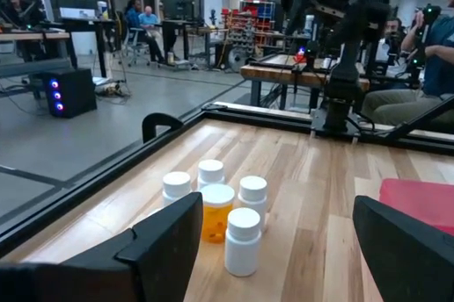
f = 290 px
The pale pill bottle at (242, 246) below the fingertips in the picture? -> yes
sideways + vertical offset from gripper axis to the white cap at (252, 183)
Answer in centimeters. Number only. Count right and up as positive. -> (-1.8, -10.3)
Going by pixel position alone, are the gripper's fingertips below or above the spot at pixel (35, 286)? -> above
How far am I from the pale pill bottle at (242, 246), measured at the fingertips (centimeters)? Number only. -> 21.1
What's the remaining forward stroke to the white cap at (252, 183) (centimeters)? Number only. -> 24.9
